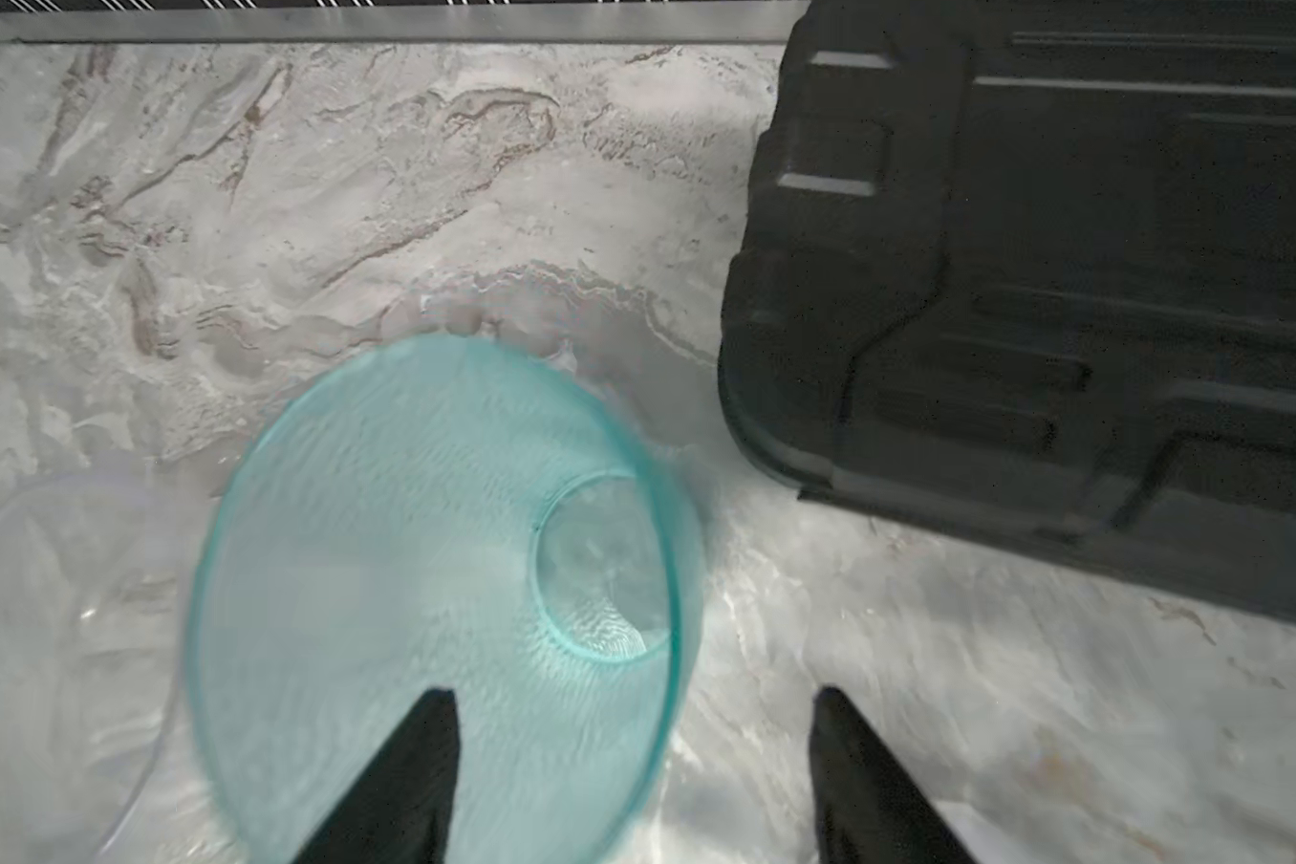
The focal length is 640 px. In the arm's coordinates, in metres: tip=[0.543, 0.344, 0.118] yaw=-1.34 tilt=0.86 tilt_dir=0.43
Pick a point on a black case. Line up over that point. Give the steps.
Black case: pixel (1153, 293)
Going straight down, the gripper lands at: (718, 684)
Offset right in the image ≈ 0.099 m
Offset up in the image ≈ 0.073 m
Image right, in the arm's axes = (cos(yaw), sin(yaw)) = (cos(-1.34), sin(-1.34)) = (0.229, -0.973)
Image up, in the arm's axes = (-sin(yaw), cos(yaw)) = (0.973, 0.229)
Move = offset right · image right + offset up · image up = 0.099 · (0.229, -0.973) + 0.073 · (0.973, 0.229) = (0.094, -0.080) m
Goal = tip + move = (0.543, 0.344) + (0.094, -0.080) = (0.637, 0.264) m
Length of the move = √(0.094² + (-0.080)²) = 0.123 m
Lined up before moving (within 0.02 m)? 0.123 ≥ 0.02, so no
